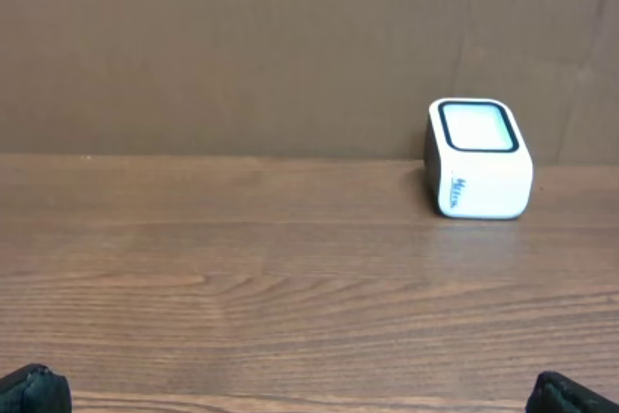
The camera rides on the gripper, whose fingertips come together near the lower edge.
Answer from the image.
How much approach distance remains between the fingertips and the white barcode scanner at (477, 160)? Answer: approximately 38 centimetres
From the wrist camera view, is the white barcode scanner at (477, 160) on the gripper's left side? (Y/N) Answer: N
